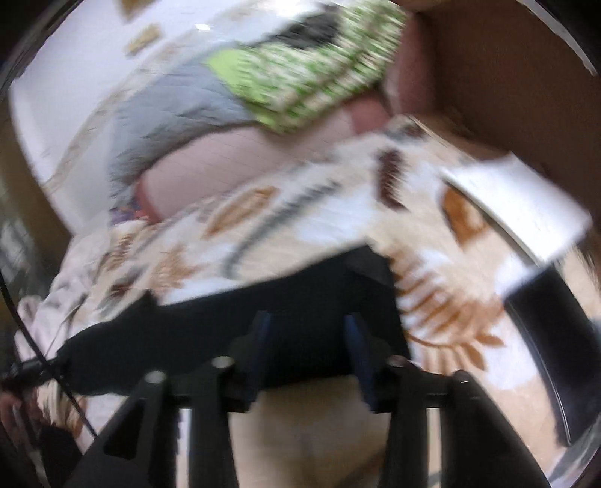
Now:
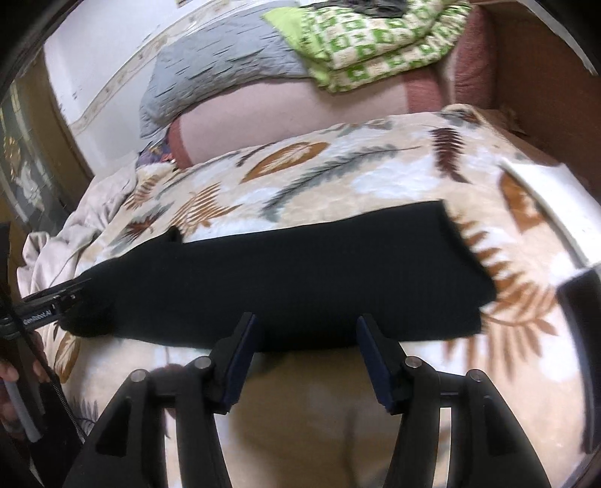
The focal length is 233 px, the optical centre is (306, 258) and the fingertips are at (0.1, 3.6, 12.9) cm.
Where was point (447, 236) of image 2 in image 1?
[374, 278]
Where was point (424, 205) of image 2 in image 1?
[354, 252]
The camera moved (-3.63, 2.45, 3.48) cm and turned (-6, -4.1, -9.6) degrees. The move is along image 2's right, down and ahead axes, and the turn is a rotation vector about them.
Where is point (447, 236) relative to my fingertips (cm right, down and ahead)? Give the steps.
Match in image 1: (374, 278)
Lens distortion: too large to triangulate
Depth ≈ 15.0 cm
Right of the camera ≈ 10.5 cm
Down from the camera ≈ -1.6 cm
From the fingertips = (right, down, depth) − fingertips = (10.5, -1.6, 15.0) − (0.1, 3.6, 12.9) = (10.4, -5.2, 2.1) cm
Is that point where the fingertips would close? no
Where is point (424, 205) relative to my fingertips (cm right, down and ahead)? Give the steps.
Match in image 1: (354, 252)
Lens distortion: too large to triangulate
Depth ≈ 17.4 cm
Right of the camera ≈ 9.9 cm
Down from the camera ≈ -4.4 cm
From the fingertips = (right, down, depth) − fingertips = (9.9, -4.4, 17.4) − (0.1, 3.6, 12.9) = (9.8, -8.0, 4.5) cm
Is that point where the fingertips would close? no
